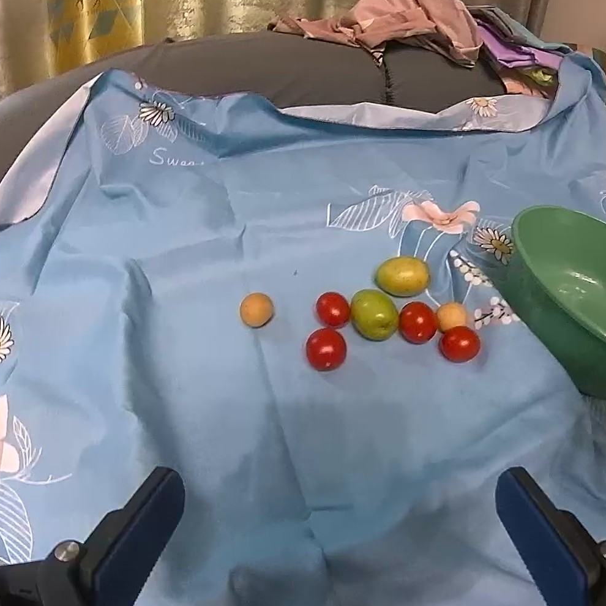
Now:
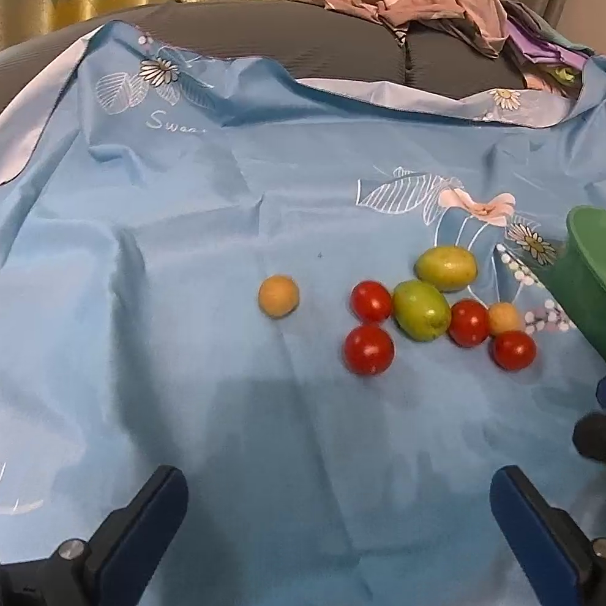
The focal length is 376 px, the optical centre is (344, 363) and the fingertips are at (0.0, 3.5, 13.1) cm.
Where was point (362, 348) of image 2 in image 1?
[318, 348]
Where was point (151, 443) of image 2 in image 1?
[155, 428]
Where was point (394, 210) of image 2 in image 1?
[362, 228]
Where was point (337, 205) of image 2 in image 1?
[310, 229]
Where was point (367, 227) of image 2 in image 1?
[337, 245]
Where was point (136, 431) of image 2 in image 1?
[143, 418]
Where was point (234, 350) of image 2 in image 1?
[220, 355]
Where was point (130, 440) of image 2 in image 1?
[139, 424]
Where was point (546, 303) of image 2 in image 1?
[492, 300]
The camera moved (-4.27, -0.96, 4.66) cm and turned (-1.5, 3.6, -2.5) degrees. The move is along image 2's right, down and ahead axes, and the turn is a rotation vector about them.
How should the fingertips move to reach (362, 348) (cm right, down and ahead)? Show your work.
Same point in image 1: (318, 348)
Lens distortion: small
Without the rotation = (318, 348) rotated by (1.5, -3.6, 2.5) degrees = (295, 336)
Disparity in x = 295 - 362 = -67 px
Pixels from centre = 295 - 344 = -49 px
Depth = (focal length * move right - pixels from centre * move ahead) / disparity = (376 * (-4.27) - (-49) * 4.66) / (-67) = (-1605.52 - (-228.34)) / (-67) = -1377.18 / (-67) = 20.6 cm
Right of the camera = (x - centre x) * depth / focal length = (362 - 344) * 20.6 / 376 = 1.0 cm
Down from the camera = (y - centre y) * depth / focal length = (348 - 363) * 20.6 / 376 = -0.8 cm
Offset = (right, down, depth) - fingertips = (1.0, -0.8, 20.6) - (0.0, 3.5, 13.1) = (1.0, -4.3, 7.5) cm
Would the fingertips close on that exact spot? no
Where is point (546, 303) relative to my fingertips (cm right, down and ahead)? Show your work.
Same point in image 1: (492, 300)
Lens distortion: too large to triangulate
Depth by eye ~ 23.8 cm
Right of the camera ~ 14.4 cm
Down from the camera ~ -4.3 cm
Offset = (right, down, depth) - fingertips = (14.4, -4.3, 23.8) - (0.0, 3.5, 13.1) = (14.4, -7.8, 10.7) cm
Would the fingertips close on that exact spot? no
